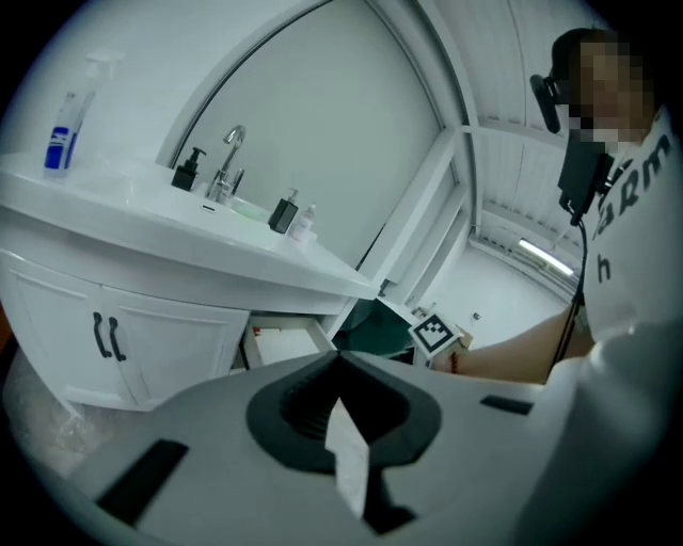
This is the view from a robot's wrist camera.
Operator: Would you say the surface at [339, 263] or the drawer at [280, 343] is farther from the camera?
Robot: the surface at [339, 263]
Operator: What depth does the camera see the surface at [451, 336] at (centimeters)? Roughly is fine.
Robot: ~22 centimeters
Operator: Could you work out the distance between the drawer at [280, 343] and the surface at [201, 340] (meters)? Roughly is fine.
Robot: ~0.23 meters
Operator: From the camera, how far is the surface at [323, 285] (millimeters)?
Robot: ~357 millimeters
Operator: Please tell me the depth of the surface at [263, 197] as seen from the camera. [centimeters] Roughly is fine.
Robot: ~77 centimeters
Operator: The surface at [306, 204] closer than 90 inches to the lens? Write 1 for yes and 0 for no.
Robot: 1
